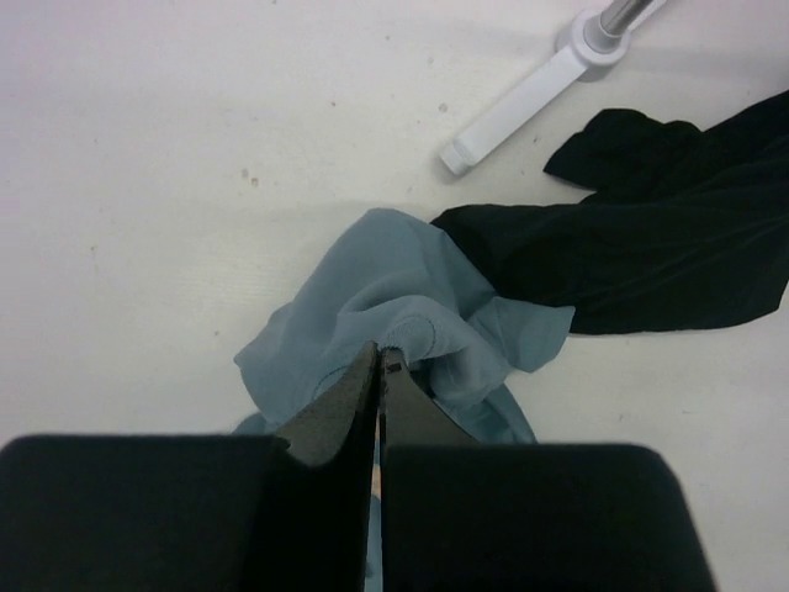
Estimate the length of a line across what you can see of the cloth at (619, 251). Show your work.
True size ≈ 20.4 cm
Edge pixels: (606, 111), (627, 332)
Size in the image = sqrt((627 - 606)^2 + (332 - 111)^2) = 222 px
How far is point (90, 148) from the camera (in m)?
0.407
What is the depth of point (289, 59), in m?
0.429
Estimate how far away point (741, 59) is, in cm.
46.9
